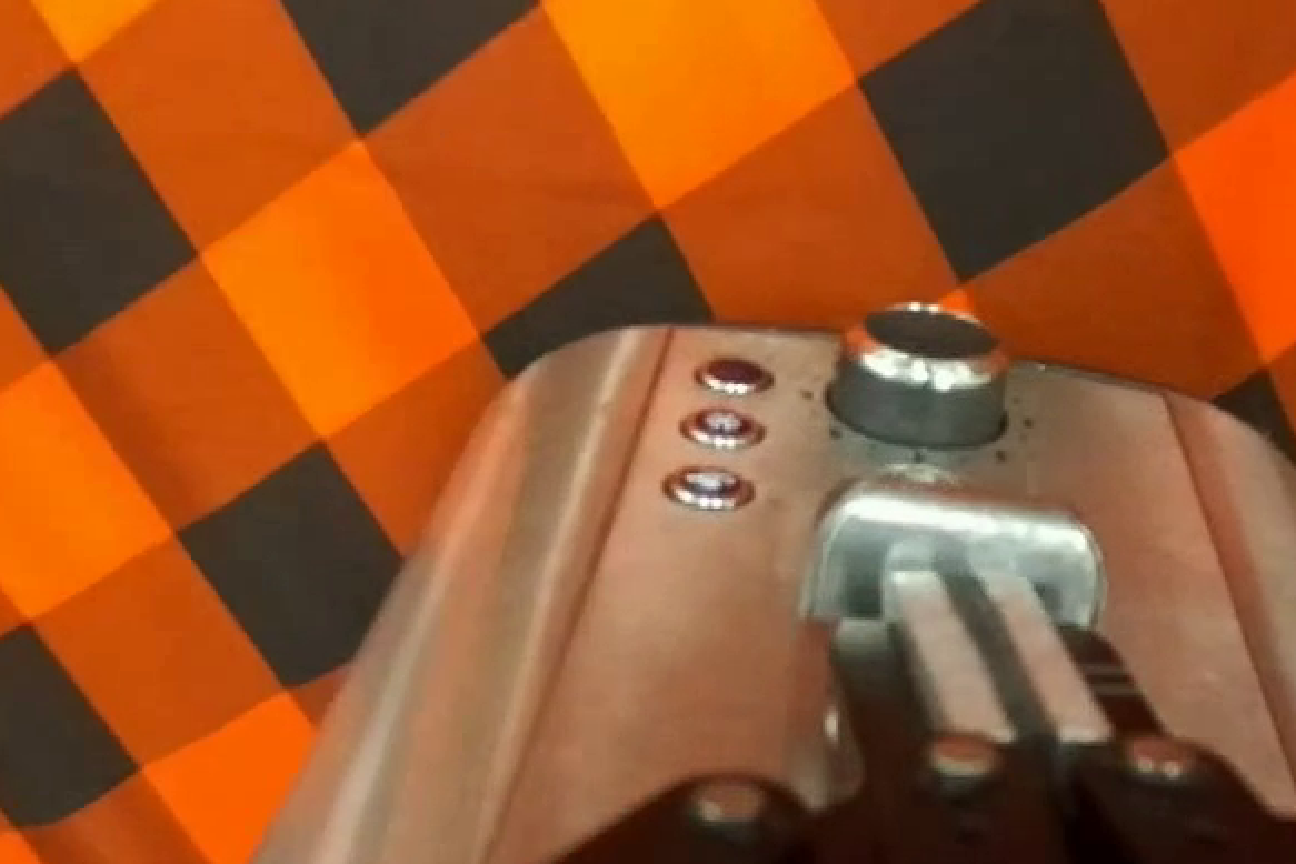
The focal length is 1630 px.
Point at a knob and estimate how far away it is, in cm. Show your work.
Pixel: (919, 376)
Opposite edges: (836, 376), (1003, 376)
Size in pixels = 1003 − 836 = 167 px
Physical size ≈ 2.2 cm
Distance from the camera = focal length × physical size / size in pixels = 1630 × 2.2 / 167 = 21.5 cm
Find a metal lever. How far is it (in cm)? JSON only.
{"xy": [954, 525], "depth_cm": 17.6}
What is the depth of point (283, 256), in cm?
29.9
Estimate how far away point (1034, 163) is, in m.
0.272
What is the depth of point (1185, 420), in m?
0.243
